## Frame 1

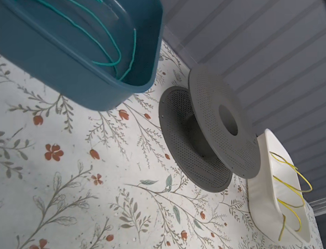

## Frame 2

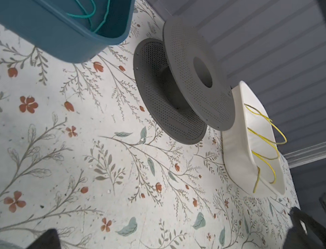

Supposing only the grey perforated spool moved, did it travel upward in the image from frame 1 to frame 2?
yes
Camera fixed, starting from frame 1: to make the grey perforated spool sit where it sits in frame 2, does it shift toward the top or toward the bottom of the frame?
toward the top
